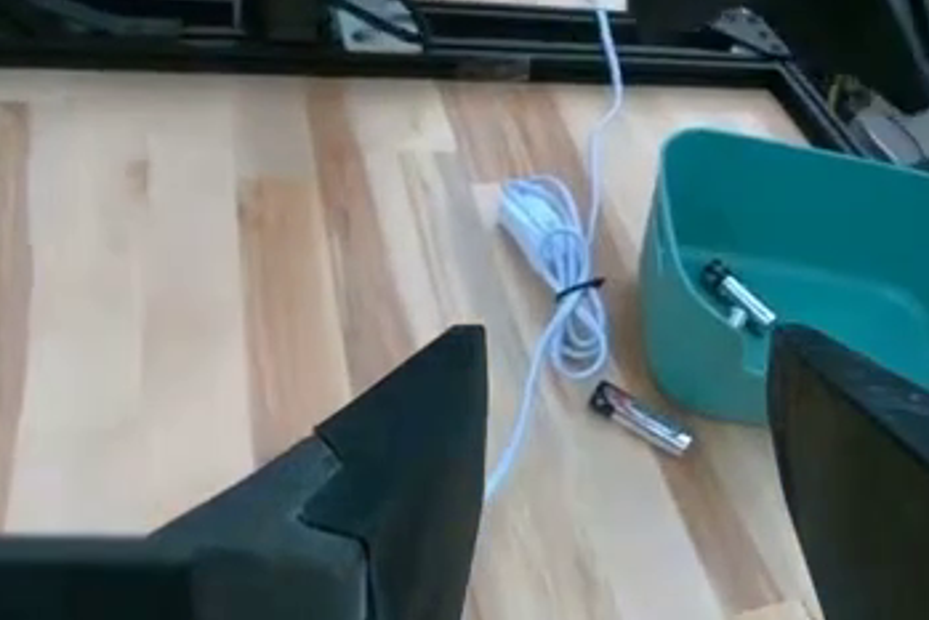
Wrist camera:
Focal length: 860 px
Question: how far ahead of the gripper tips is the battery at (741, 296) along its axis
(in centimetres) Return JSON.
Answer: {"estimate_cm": 33.0}

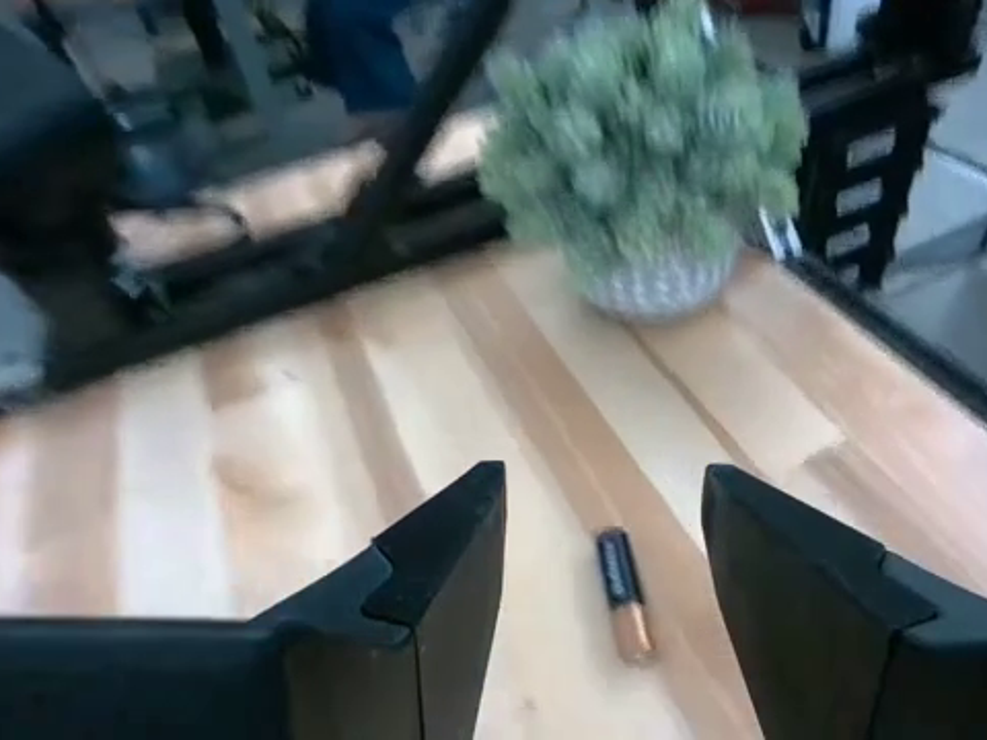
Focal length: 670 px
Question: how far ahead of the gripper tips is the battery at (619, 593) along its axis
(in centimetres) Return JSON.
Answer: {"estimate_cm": 10.5}

